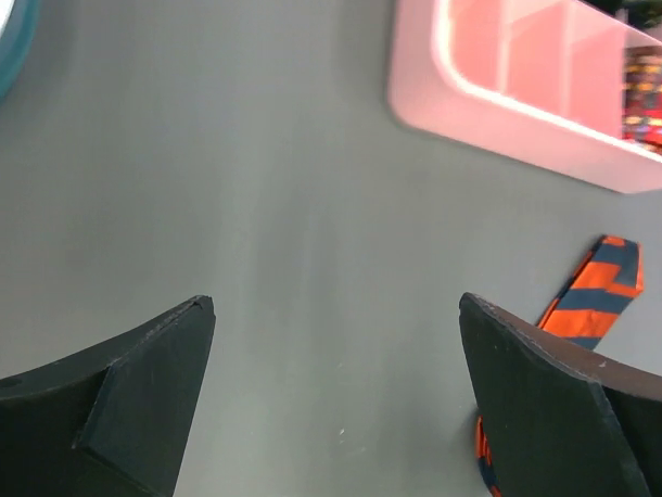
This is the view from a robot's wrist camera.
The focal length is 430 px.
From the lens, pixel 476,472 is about 33.1 cm away.
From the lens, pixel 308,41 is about 31.9 cm away.
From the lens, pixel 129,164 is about 26.5 cm away.
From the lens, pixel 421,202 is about 34.0 cm away.
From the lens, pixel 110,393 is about 8.3 cm away.
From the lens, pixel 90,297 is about 25.0 cm away.
